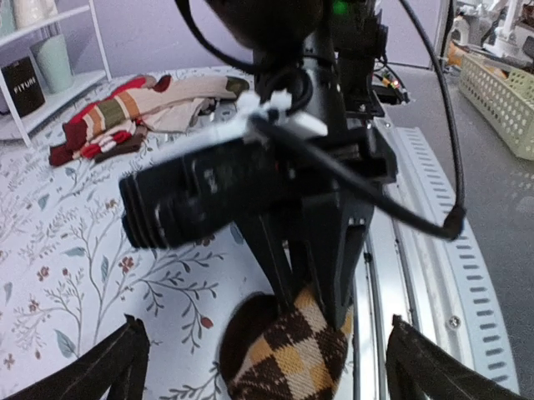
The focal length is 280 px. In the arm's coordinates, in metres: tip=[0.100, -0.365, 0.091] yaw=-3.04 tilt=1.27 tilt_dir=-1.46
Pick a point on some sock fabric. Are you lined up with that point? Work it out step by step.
Sock fabric: at (295, 362)
Spot straight below the gripper: (268, 362)
Error right in the picture ≈ 0.013 m
Error up in the picture ≈ 0.001 m
Picture right, in the arm's axes = (cos(yaw), sin(yaw)) = (cos(-3.04), sin(-3.04)) = (-0.995, -0.101)
Picture up, in the arm's axes = (-sin(yaw), cos(yaw)) = (0.101, -0.995)
Move = error right * picture right + error up * picture up = 0.013 * (-0.995, -0.101) + 0.001 * (0.101, -0.995) = (-0.013, -0.002) m
Goal = tip + move = (0.100, -0.365) + (-0.013, -0.002) = (0.087, -0.367) m
Distance to move = sqrt((-0.013)^2 + (-0.002)^2) = 0.013 m
Lined up (within 0.02 m)? 0.013 < 0.02, so yes
